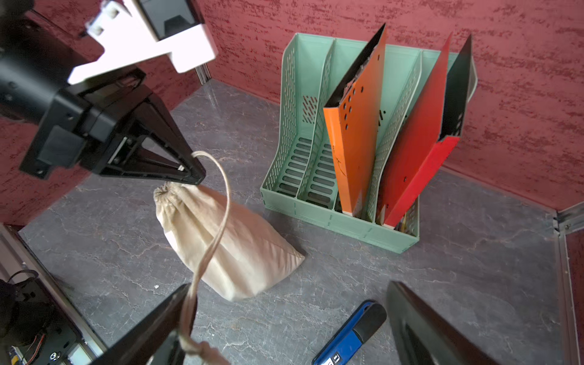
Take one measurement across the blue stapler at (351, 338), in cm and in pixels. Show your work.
Physical size ≈ 4.6 cm
Edge pixels: (339, 328), (360, 346)
Size in pixels = √((360 - 339)² + (346 - 328)²) = 28 px
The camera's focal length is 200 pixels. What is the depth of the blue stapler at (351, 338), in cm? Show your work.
Distance from the camera = focal length × physical size / size in pixels = 200 × 4.6 / 28 = 32.9 cm
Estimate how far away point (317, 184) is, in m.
0.550
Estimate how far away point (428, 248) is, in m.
0.456
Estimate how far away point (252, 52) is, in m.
0.668
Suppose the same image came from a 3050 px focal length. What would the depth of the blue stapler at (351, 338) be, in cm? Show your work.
Distance from the camera = focal length × physical size / size in pixels = 3050 × 4.6 / 28 = 501.1 cm
